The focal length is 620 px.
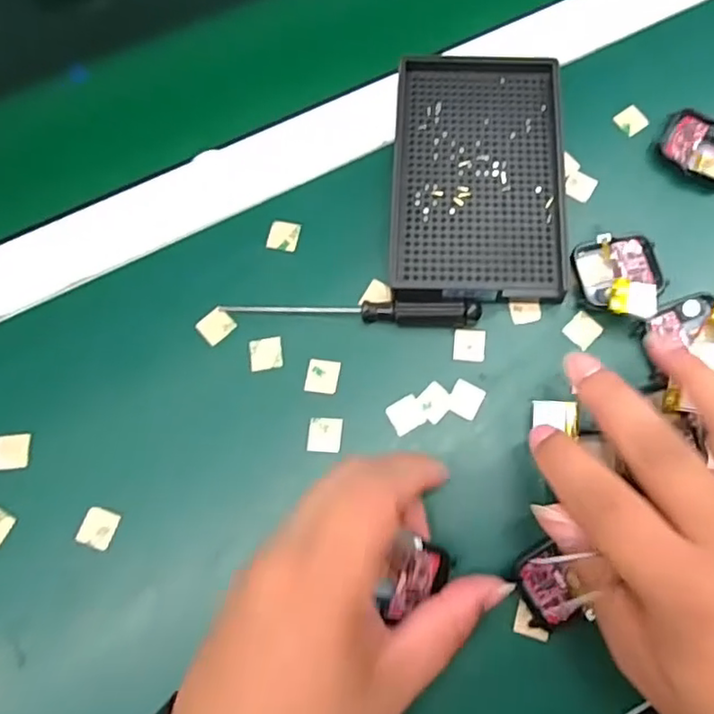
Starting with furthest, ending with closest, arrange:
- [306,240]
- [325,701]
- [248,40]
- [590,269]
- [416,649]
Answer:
1. [248,40]
2. [306,240]
3. [590,269]
4. [416,649]
5. [325,701]

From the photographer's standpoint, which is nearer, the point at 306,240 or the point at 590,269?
the point at 590,269

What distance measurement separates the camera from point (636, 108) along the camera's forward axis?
0.33 meters

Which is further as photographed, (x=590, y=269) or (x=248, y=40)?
(x=248, y=40)

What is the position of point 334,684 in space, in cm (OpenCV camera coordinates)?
(-0.6, 10.6, 22.4)

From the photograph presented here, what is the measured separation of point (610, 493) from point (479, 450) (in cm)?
9.1

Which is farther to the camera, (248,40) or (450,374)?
(248,40)

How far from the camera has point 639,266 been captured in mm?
304

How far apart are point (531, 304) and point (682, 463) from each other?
0.12 meters

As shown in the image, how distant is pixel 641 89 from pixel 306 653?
0.33m

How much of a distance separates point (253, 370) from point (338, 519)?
0.12 meters

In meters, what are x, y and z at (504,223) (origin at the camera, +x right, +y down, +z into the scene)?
(0.078, -0.070, 0.314)

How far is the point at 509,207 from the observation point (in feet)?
1.03

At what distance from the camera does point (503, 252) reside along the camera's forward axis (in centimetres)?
31.2

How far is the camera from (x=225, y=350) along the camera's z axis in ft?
1.10

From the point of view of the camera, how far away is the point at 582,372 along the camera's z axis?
0.25 meters

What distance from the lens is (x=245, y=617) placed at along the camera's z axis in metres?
0.24

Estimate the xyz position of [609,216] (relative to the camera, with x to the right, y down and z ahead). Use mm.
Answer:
(138, -77, 318)

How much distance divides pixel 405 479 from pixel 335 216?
158 millimetres

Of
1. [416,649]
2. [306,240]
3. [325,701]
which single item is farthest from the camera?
[306,240]

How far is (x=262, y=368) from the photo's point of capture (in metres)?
0.33

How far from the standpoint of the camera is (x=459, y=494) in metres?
0.31

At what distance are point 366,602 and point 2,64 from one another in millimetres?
1661
